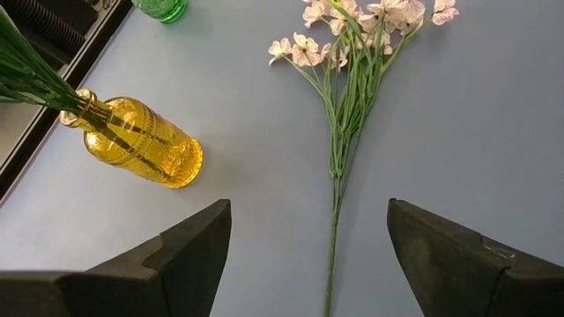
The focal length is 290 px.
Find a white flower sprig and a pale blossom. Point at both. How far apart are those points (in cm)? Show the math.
White flower sprig: pixel (363, 52), depth ~ 27.2 cm
Pale blossom: pixel (445, 13), depth ~ 24.9 cm
Gap across the image ~ 7.1 cm
Depth gap = 27.2 - 24.9 = 2.3 cm
Total distance = sqrt(gap across the image**2 + depth gap**2) = sqrt(7.1**2 + 2.3**2) = 7.5 cm
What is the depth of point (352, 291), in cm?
22.4
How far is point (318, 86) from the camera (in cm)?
29.4
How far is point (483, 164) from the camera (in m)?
0.221
